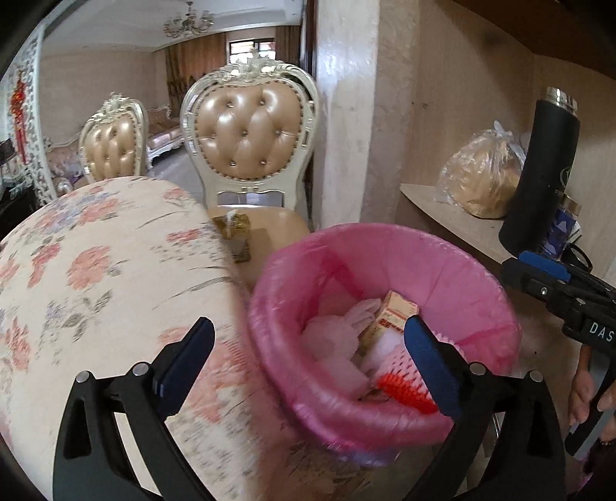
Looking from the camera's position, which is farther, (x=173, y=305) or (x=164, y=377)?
(x=173, y=305)

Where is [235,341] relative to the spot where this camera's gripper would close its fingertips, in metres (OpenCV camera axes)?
(-0.058, 0.033, 0.039)

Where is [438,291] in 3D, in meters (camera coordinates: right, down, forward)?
(0.169, 0.049, 0.278)

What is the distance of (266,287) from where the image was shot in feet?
0.61

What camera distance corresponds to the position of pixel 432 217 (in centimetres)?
29.5

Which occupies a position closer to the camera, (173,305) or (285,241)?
(173,305)

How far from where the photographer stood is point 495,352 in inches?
5.66

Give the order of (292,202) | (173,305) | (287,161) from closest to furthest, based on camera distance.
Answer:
(173,305) → (287,161) → (292,202)

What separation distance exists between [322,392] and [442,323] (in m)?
0.23

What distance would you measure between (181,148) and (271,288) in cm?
496.9

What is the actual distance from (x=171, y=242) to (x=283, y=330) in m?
0.20

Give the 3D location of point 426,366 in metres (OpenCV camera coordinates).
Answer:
(0.049, 0.047, 0.083)

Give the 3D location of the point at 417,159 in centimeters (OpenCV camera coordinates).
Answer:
(17.3, -15.3, 33.4)

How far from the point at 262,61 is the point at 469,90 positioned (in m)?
0.77

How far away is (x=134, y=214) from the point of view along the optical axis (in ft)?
1.08

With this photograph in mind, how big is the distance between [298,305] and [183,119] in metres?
0.91

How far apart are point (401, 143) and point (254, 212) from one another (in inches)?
23.63

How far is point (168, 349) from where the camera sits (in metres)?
0.08

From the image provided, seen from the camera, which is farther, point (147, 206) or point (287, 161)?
point (287, 161)

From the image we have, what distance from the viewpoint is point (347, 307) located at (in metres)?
0.33

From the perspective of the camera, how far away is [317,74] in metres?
0.94

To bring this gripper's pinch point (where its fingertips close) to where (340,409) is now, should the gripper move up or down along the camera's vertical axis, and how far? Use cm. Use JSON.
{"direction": "down", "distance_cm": 5.3}

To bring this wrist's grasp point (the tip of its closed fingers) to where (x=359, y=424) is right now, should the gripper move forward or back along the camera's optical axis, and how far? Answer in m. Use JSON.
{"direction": "back", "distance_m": 0.024}

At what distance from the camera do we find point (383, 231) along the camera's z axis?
11.02 inches

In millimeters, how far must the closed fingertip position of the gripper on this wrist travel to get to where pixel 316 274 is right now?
112

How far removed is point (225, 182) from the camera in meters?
0.89

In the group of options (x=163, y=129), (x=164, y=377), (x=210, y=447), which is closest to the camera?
(x=164, y=377)
